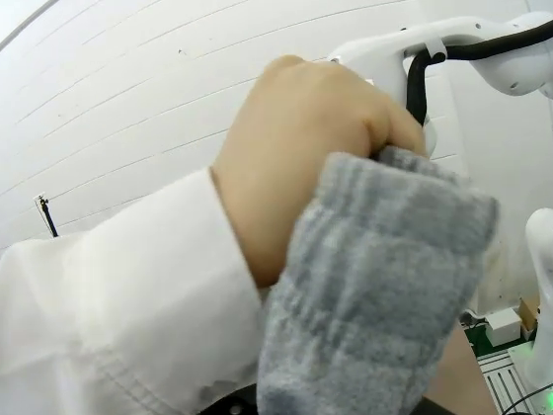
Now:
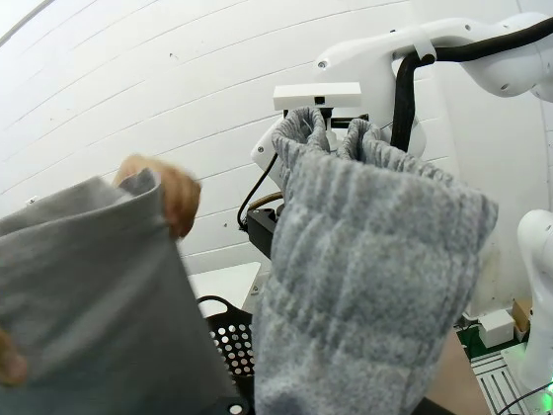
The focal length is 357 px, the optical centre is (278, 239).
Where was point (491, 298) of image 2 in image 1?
[498, 297]
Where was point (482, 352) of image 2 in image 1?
[489, 350]
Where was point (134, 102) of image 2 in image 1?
[143, 98]
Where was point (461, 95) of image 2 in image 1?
[470, 93]
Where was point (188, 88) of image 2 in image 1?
[197, 85]
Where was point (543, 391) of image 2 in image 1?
[549, 390]
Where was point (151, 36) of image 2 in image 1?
[160, 32]
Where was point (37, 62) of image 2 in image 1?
[45, 59]
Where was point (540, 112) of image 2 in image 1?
[548, 111]
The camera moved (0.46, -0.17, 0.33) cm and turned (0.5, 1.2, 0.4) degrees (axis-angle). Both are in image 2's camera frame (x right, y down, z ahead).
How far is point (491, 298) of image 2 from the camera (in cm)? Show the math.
In image 1: (498, 297)
Lens distortion: too large to triangulate
Depth by eye ~ 174.6 cm
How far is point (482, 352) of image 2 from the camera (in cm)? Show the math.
In image 1: (489, 350)
Lens distortion: too large to triangulate
Depth by eye ~ 146.6 cm
